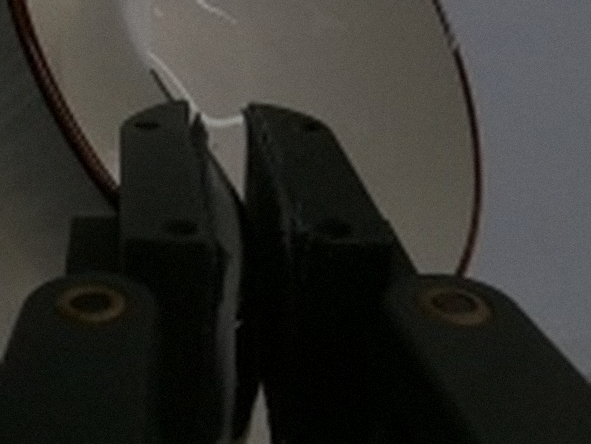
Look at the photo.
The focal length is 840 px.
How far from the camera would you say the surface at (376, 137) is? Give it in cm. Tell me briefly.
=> Estimated at 19.0 cm.
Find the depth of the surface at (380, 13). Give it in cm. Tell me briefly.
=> Around 19.2 cm.
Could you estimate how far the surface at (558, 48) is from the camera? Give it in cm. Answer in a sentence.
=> I'd say 44.5 cm.
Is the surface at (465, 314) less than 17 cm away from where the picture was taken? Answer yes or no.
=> yes
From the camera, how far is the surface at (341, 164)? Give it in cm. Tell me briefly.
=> Around 9.9 cm.
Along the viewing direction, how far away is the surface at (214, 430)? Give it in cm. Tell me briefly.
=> Looks like 8.3 cm.
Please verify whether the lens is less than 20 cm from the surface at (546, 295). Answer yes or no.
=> no
